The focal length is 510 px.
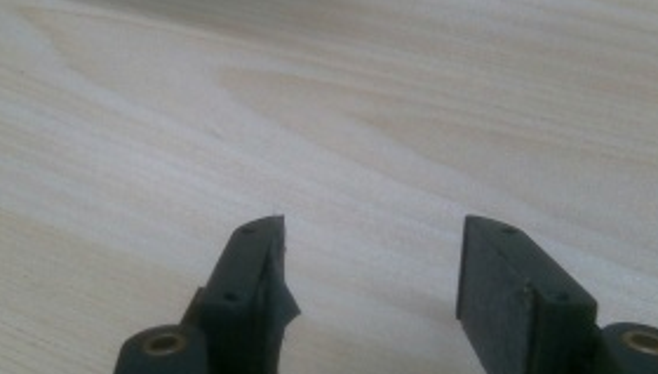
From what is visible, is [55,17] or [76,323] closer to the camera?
[76,323]

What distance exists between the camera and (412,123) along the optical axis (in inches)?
6.27

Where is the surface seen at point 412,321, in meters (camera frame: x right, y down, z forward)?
(0.023, 0.037, 0.138)

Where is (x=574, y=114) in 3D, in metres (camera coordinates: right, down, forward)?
(0.074, -0.022, 0.155)

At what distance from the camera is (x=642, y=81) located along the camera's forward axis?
0.514ft

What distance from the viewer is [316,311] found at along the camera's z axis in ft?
0.463

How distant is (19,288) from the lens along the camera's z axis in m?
0.153

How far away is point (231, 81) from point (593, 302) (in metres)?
0.133

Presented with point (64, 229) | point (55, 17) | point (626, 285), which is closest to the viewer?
point (626, 285)

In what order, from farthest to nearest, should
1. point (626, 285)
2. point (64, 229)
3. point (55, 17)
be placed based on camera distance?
point (55, 17)
point (64, 229)
point (626, 285)

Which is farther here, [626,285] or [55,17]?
[55,17]

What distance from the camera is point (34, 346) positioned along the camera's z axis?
0.146m

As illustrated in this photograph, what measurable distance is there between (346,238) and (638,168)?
0.282 feet

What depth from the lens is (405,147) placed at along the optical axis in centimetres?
15.7

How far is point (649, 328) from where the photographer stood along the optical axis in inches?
2.77

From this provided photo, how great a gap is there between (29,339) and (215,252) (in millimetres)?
61

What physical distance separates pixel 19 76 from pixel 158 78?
0.171ft

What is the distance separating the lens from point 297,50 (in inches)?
6.81

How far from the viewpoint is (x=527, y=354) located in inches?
2.88

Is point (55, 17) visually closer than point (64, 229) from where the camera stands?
No

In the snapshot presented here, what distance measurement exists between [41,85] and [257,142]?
8.2 centimetres

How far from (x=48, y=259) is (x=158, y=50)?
78 millimetres

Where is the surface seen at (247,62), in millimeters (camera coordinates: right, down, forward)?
(-27, -41, 173)
